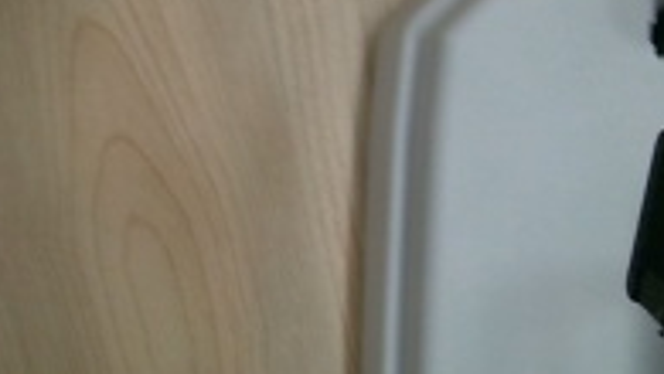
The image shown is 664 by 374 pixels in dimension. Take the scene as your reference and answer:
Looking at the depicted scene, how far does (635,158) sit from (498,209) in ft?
0.113

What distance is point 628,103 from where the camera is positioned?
0.594 ft

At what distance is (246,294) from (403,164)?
2.05 inches

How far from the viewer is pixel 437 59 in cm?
17.1

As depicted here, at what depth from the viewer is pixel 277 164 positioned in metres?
0.190

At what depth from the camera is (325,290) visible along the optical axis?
0.648 ft

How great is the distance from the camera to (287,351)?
0.197 meters

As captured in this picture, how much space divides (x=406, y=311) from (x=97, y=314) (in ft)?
0.250

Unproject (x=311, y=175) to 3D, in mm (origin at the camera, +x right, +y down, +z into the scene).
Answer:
(-6, -3, 193)

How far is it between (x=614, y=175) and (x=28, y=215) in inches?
5.49

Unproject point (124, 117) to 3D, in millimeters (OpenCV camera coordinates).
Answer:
(-52, -17, 180)

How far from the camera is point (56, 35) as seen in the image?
0.568 ft

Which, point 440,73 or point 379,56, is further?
point 379,56

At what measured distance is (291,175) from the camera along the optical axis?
0.628 feet

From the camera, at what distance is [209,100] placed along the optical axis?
184mm

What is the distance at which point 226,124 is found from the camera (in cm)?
18.6

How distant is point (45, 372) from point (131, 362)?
22 mm

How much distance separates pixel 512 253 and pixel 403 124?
0.038 meters

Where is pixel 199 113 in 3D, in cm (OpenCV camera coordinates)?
(-3.4, -1.8, 18.4)
